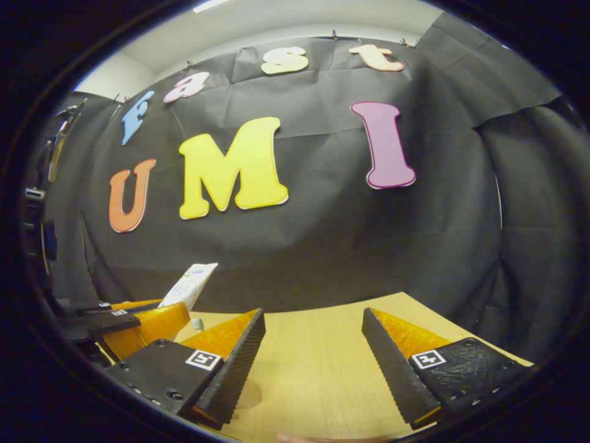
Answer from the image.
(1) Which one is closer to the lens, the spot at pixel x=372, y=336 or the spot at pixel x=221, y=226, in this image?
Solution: spot at pixel x=372, y=336
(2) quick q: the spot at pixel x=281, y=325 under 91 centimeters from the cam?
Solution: yes
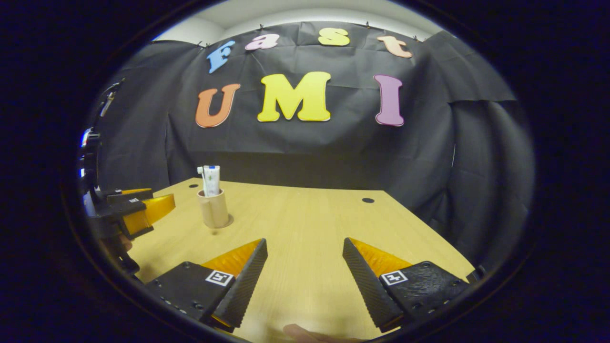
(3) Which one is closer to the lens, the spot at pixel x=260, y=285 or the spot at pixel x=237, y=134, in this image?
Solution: spot at pixel x=260, y=285
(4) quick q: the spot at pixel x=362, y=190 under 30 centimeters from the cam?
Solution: no
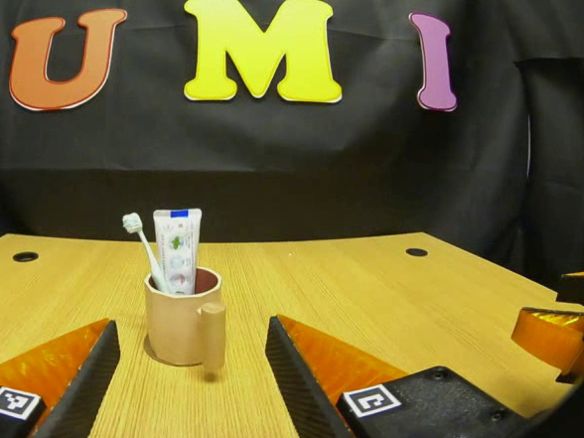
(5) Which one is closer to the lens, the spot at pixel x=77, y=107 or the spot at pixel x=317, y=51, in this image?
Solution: spot at pixel x=77, y=107
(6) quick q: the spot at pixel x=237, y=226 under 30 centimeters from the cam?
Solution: no
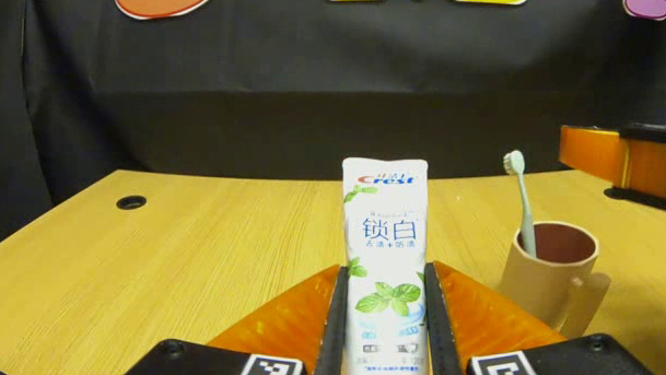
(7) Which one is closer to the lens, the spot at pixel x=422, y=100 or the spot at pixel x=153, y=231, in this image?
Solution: spot at pixel x=153, y=231
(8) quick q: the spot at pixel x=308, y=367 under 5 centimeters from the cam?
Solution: no
